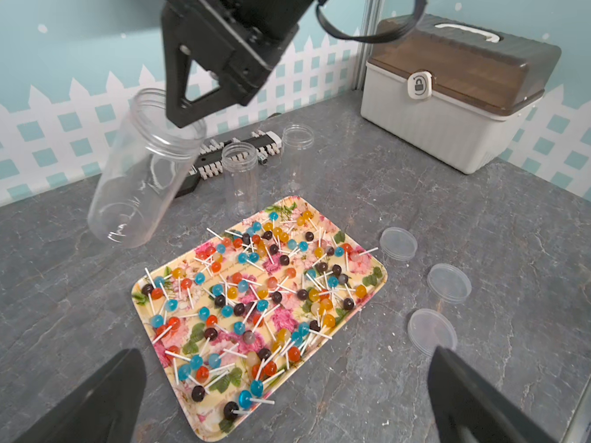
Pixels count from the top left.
The segment joining the candies @ (254, 304) and the tray @ (208, 426) has a length of 13 cm.
Comparing the tray with the candies, the object at greater depth is the candies.
Edge to edge, the tray spans 21 cm.
Measured along its longest side, the jar is about 10 cm.
Measured along its longest side, the tray is about 30 cm.
